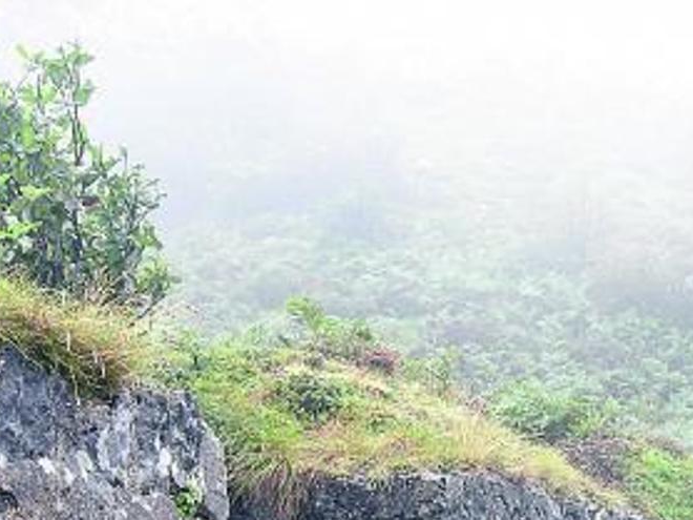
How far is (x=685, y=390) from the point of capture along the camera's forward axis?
2190cm

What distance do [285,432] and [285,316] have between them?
13353 mm

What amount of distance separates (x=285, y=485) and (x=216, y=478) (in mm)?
947

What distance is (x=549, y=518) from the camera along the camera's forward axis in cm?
931

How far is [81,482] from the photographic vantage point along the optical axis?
5721 mm

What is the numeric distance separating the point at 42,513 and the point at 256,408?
12.1 feet

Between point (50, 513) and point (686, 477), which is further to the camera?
point (686, 477)

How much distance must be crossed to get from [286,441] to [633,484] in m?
4.34

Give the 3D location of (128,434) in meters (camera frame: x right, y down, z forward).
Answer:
(-1.08, 0.86, 6.25)

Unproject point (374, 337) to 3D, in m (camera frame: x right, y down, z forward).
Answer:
(0.29, 0.81, 13.03)

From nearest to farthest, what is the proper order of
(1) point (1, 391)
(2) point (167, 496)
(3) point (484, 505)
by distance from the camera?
(1) point (1, 391)
(2) point (167, 496)
(3) point (484, 505)

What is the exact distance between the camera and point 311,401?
9492 millimetres

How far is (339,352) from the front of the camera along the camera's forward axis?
1196 centimetres

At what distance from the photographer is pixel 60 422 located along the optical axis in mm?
5681

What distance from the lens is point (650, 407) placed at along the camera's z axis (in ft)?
66.5

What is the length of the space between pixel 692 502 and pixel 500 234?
1801 centimetres

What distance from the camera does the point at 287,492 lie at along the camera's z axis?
26.9 ft

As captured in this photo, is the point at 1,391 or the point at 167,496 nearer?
the point at 1,391

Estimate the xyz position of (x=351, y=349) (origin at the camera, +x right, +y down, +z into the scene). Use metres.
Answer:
(0.05, 0.86, 12.12)

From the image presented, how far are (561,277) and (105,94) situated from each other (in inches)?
761

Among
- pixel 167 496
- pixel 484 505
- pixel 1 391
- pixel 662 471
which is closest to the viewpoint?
pixel 1 391

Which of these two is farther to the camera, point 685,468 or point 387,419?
point 685,468

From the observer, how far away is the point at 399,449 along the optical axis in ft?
28.4
